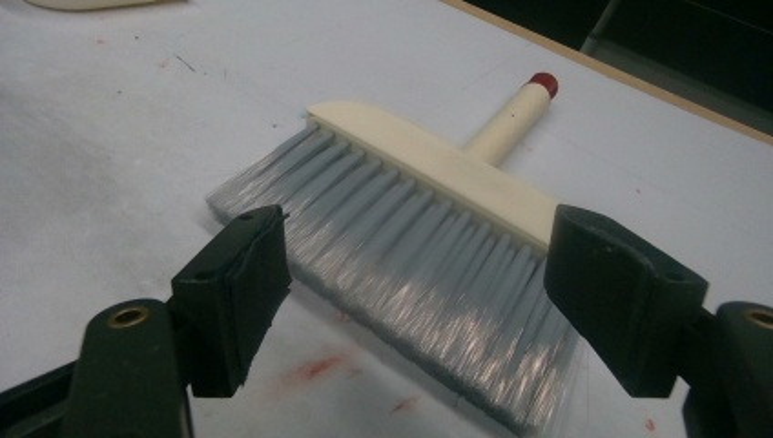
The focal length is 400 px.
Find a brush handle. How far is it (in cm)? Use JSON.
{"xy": [494, 141], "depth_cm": 21.5}
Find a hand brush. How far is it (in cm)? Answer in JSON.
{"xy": [420, 229], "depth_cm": 16.7}
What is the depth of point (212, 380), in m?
0.068
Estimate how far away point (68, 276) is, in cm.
13.8
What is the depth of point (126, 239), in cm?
15.2
